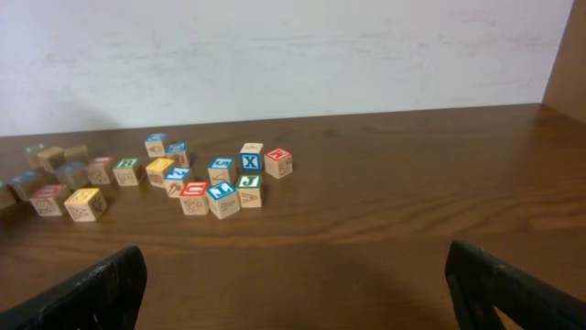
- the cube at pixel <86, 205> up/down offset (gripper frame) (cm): down: 12.4
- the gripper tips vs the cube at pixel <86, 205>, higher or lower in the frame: lower
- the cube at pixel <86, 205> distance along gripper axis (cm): 23.2
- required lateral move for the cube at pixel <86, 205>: left
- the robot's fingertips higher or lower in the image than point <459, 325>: higher
